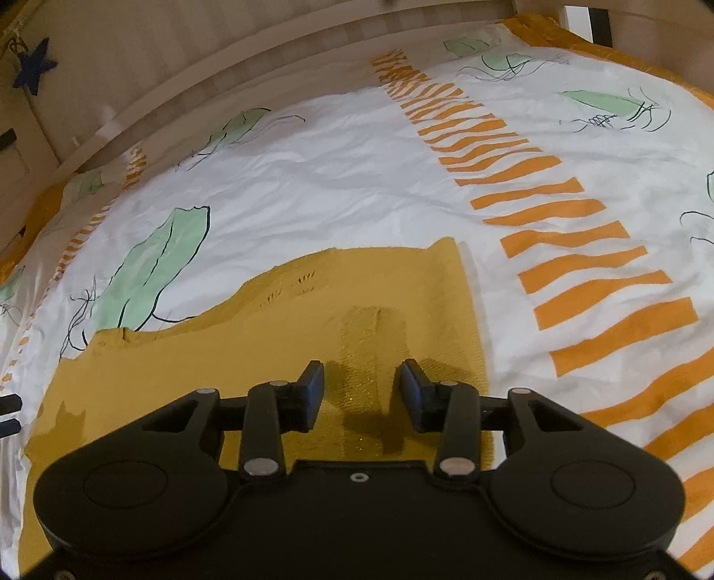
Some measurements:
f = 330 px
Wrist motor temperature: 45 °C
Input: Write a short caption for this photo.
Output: A black gripper reaches over a mustard-yellow cloth lying on a patterned white sheet.
Input: Let me know the depth of the mustard-yellow knit garment at pixel (357, 307).
Output: It's 0.180 metres away.
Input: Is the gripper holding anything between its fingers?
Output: Nothing clearly held
Input: Guess how far pixel (193, 420) is from the lens.
Output: That's 0.070 metres.
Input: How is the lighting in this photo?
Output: The lighting is soft and rather dim, with the gripper looking very dark.
Input: Pixel (100, 139) is it farther from camera than the white sheet at pixel (312, 188)? Yes or no?
Output: Yes
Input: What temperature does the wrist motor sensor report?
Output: The wrist motor sensor reports 45 °C.
Input: Please compute the straight-line distance between the white sheet at pixel (312, 188) and the mustard-yellow knit garment at pixel (357, 307).
Output: Somewhere around 0.177 metres.
